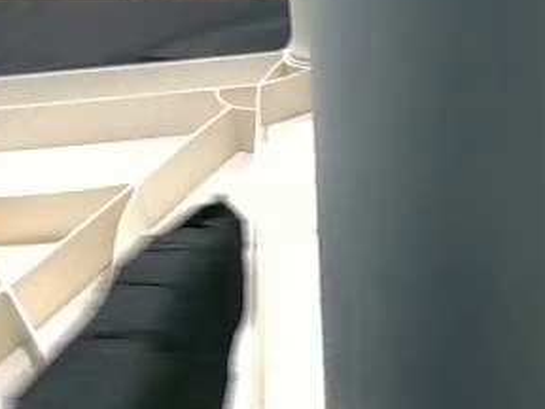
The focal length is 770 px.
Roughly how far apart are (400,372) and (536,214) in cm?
2.1

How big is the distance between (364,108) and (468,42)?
10mm

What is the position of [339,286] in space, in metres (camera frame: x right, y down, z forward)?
(0.006, 0.007, 0.070)

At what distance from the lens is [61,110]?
54.1 centimetres

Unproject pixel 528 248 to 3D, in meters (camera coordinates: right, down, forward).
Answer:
(0.020, 0.004, 0.058)

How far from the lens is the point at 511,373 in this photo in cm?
6.5

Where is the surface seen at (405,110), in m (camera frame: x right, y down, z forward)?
(0.010, -0.007, 0.057)

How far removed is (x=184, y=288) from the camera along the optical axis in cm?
8.2

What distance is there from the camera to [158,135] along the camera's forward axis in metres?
0.541

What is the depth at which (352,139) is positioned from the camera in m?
0.061

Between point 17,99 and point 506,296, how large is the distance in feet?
1.796

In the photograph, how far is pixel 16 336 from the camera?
1.261 ft

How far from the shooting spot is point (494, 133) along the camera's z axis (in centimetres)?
5.5

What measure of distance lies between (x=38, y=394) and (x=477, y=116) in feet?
0.142

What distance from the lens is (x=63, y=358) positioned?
71 mm

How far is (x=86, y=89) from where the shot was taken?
562mm
